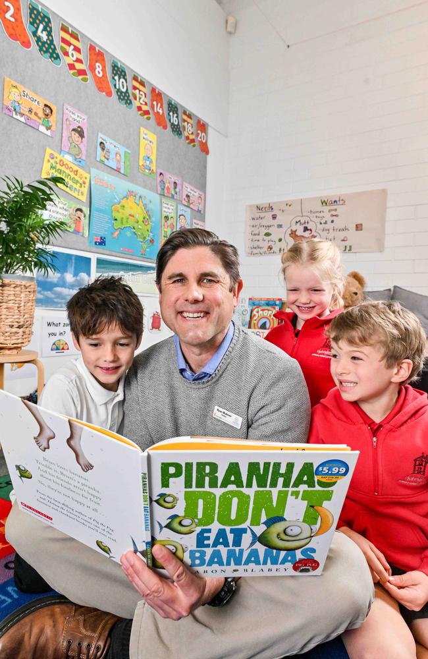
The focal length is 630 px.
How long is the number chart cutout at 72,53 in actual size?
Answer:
About 0.8ft.
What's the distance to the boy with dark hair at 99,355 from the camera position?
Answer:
About 5.0ft.
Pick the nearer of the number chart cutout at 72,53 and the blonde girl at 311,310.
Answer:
The blonde girl.
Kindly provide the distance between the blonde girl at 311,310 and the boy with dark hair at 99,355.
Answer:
About 2.1ft.
